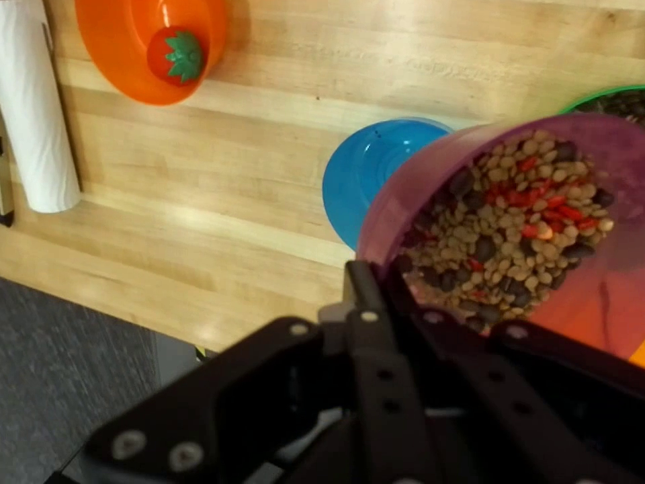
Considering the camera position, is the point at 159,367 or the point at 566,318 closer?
the point at 566,318

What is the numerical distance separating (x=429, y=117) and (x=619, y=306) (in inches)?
8.10

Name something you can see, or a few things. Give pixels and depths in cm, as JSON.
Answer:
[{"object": "orange bowl", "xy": [150, 60], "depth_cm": 37.0}, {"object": "purple bowl", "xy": [640, 215], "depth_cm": 19.4}]

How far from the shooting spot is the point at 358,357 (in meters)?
0.102

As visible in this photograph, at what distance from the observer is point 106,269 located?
584 millimetres

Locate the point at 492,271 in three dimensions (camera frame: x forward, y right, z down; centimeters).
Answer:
(21.1, 7.0, 1.2)

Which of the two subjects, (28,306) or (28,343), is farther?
(28,343)

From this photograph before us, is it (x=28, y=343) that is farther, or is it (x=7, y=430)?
(x=7, y=430)

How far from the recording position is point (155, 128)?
0.453 m

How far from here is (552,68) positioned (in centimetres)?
32.8

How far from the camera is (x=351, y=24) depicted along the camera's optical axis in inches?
13.87

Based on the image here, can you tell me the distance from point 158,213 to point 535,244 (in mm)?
398

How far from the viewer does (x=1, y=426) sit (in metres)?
3.485

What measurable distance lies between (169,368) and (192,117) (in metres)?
2.182

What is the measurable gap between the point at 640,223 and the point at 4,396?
154.84 inches

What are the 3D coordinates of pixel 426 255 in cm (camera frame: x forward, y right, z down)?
(20.6, 4.3, 0.5)

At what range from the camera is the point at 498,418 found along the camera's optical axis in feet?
0.286

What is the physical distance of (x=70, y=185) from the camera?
1.630 ft
